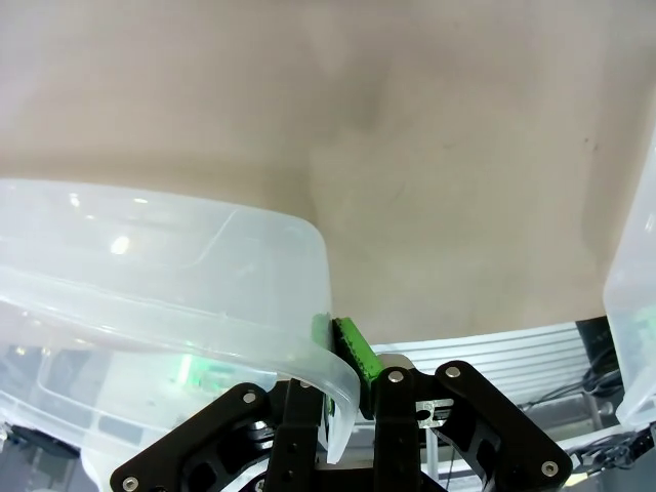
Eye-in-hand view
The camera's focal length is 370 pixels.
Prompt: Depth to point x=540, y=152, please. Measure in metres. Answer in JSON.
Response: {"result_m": 0.153}

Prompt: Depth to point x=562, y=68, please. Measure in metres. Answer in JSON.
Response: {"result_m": 0.123}

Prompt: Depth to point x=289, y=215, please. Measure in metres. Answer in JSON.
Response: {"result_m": 0.188}

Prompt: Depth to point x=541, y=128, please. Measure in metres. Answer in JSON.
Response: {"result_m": 0.145}

